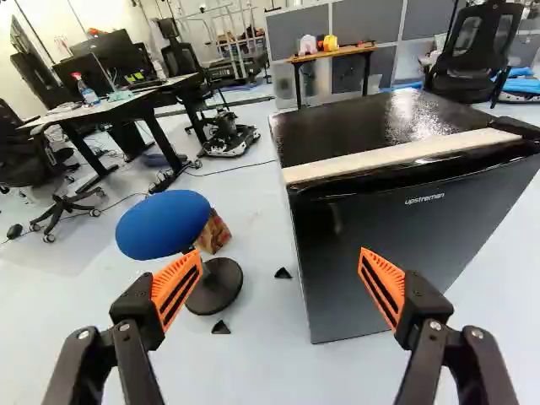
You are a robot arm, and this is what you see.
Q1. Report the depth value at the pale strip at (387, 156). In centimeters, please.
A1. About 35.2 cm

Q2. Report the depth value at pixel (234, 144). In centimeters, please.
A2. About 221.1 cm

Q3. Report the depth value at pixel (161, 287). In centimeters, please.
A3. About 12.9 cm

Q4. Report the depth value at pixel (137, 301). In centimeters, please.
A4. About 11.1 cm

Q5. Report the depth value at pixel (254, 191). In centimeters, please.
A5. About 170.7 cm

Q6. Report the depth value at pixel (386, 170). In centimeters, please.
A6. About 32.6 cm

